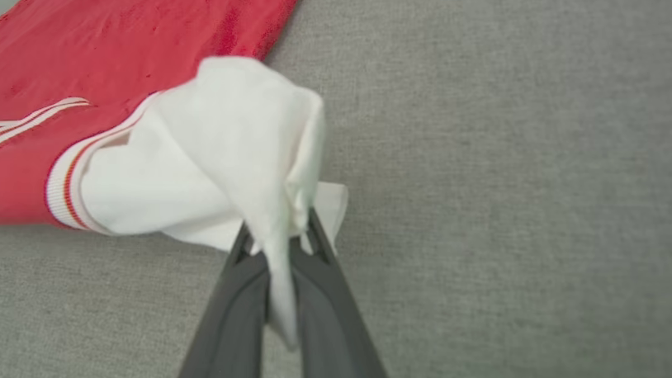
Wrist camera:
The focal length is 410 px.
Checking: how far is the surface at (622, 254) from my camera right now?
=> 0.144 metres
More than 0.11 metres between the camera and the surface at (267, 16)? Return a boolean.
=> true
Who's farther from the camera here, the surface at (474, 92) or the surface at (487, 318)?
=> the surface at (474, 92)
